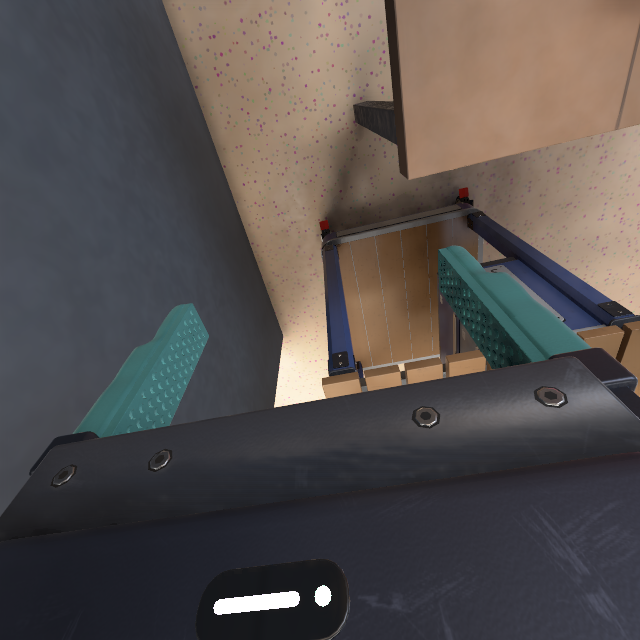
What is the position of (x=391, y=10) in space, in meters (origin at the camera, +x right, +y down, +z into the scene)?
(0.075, -0.324, 0.348)

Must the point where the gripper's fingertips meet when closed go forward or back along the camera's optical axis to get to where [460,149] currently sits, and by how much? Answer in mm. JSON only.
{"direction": "forward", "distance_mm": 255}

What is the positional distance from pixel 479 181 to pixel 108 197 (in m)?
1.158

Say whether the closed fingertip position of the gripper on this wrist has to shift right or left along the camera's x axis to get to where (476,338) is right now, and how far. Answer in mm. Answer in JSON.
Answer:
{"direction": "right", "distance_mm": 55}

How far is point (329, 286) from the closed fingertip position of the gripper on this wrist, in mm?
744

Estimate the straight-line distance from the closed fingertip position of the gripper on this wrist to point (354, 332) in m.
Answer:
1.204

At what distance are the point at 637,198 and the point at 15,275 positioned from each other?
1782 millimetres

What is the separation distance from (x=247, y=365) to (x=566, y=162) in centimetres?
128.6

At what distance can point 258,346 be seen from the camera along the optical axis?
1.147 m

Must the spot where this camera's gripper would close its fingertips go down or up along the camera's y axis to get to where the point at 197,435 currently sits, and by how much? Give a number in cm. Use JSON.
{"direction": "down", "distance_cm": 3.4}

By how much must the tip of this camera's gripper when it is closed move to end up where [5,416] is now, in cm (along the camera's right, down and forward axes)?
(-30.4, 10.5, 17.1)

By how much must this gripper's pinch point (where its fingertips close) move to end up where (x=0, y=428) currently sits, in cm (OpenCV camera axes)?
(-30.3, 11.5, 16.4)

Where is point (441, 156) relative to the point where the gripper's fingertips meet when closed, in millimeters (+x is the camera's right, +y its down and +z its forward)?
(153, -191, 259)

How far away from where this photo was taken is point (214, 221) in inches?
38.23

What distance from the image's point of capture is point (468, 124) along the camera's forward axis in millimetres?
393

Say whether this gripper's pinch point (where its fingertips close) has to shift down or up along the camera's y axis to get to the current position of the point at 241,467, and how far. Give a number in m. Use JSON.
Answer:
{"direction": "down", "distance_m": 0.037}

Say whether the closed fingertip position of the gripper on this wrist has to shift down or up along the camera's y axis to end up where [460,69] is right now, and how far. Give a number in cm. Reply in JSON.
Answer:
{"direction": "up", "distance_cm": 26.3}

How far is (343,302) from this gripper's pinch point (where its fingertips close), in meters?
0.672

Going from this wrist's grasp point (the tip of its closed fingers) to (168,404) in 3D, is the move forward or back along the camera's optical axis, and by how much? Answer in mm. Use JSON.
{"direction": "back", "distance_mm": 32}

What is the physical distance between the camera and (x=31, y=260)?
38.2cm
